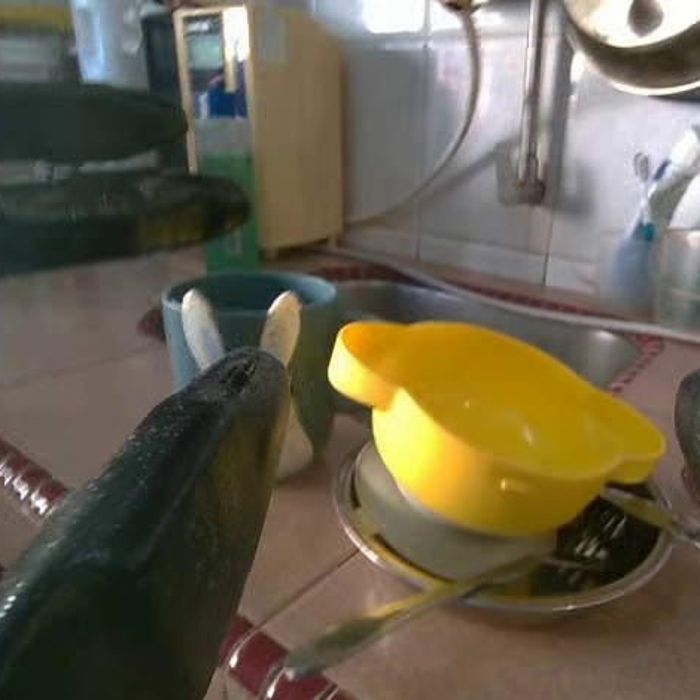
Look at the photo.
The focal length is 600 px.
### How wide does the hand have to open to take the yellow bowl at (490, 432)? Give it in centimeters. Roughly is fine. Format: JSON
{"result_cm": 12}

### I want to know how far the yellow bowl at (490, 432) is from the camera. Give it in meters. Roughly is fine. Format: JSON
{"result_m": 0.28}

